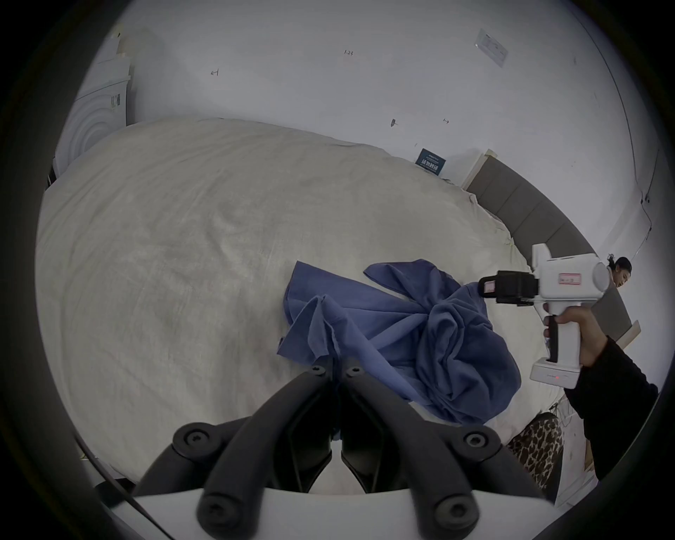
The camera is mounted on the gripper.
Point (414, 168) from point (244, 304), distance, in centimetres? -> Around 98.1cm.
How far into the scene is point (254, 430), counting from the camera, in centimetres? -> Around 4.7cm.
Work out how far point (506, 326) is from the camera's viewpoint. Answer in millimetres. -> Around 334mm.
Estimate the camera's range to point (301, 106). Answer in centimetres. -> Around 75.7cm.
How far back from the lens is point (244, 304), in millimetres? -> Around 204mm.
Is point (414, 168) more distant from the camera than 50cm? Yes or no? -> Yes.
